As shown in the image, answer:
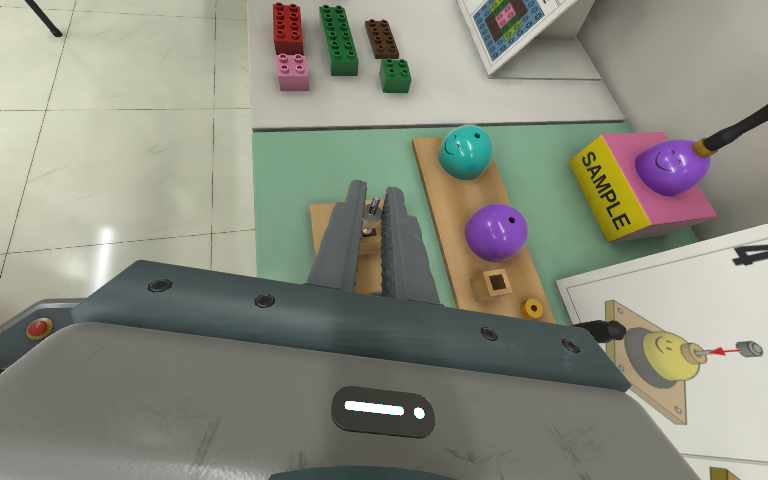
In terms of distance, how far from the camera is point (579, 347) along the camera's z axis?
0.080 metres

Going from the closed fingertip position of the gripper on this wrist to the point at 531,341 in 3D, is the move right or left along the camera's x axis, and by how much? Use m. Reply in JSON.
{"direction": "right", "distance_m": 0.047}

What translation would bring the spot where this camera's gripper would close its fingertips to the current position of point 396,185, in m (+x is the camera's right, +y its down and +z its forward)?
(0.020, -0.028, 0.095)

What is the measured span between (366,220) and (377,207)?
0.044ft

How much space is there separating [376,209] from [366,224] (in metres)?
0.016

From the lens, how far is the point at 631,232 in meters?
0.294

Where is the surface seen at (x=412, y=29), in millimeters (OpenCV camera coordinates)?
(40, -294, 402)

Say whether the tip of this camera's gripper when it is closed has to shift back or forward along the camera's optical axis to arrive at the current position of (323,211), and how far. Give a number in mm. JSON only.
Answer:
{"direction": "forward", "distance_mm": 59}

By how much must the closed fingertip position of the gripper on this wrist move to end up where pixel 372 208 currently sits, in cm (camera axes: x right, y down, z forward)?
(-0.1, 0.8, -1.3)

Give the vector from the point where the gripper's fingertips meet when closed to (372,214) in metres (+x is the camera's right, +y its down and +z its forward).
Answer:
(-0.001, 0.011, -0.005)

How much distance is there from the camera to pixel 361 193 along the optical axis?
0.583 feet

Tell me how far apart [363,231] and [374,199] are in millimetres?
47

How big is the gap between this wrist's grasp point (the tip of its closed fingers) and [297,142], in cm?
14.5

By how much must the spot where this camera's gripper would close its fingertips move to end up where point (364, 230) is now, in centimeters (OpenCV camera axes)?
(-0.8, 2.2, 2.0)

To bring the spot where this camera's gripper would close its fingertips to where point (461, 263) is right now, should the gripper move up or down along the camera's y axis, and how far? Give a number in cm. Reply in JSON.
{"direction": "down", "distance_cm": 5.1}

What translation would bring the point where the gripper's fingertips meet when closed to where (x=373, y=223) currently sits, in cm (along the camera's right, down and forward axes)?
(0.0, 1.7, -0.4)

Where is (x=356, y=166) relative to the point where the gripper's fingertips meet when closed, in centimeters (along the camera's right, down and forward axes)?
(-2.2, -4.8, 9.6)

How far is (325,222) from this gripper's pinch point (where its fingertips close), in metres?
0.073

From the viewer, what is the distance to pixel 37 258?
0.939m

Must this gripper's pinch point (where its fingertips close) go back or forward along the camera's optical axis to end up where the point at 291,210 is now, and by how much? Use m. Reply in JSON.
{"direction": "forward", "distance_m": 0.065}
